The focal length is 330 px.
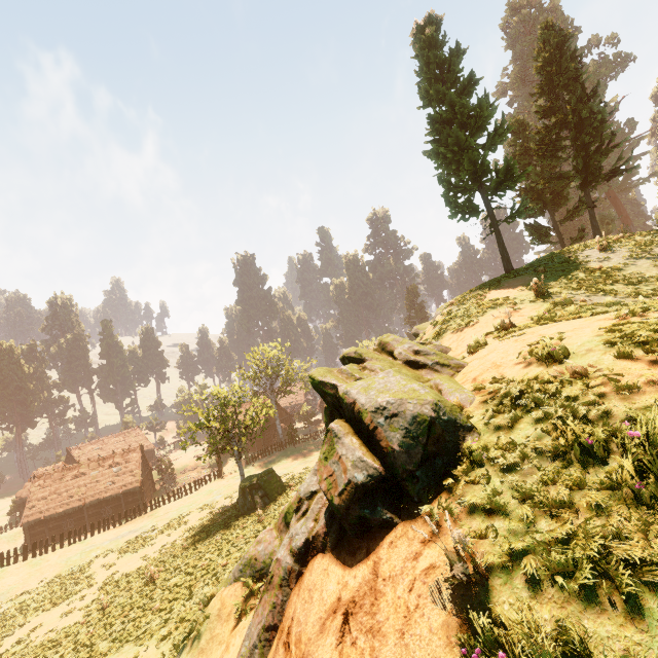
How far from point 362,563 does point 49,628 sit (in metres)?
26.6

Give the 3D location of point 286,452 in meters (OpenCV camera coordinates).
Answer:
(-6.11, 17.73, 47.09)

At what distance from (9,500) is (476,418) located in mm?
86296

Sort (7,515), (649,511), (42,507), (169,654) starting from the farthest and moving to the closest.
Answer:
1. (7,515)
2. (42,507)
3. (169,654)
4. (649,511)

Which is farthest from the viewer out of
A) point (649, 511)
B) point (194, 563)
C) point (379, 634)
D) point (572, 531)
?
point (194, 563)

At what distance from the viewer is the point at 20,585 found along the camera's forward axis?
25.6m

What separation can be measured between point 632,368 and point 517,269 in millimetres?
15238

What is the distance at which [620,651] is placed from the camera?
252 cm

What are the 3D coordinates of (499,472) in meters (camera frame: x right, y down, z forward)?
(2.22, 1.87, 4.29)

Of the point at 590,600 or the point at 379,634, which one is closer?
the point at 590,600

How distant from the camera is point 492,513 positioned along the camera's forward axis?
12.9 ft

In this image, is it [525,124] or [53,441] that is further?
[53,441]

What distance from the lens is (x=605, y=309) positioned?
789 centimetres

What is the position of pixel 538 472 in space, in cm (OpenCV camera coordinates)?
(253, 174, 398)

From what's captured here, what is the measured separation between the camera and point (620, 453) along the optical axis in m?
3.65

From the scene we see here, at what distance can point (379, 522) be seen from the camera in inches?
189

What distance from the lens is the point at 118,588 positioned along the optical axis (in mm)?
21188

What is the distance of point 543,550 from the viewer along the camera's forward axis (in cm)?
325

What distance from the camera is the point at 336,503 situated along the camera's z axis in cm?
511

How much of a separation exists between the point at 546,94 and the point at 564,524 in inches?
1254

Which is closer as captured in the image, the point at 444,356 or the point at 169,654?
the point at 444,356

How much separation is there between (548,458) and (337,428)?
10.4 feet

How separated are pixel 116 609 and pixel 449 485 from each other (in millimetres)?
22231
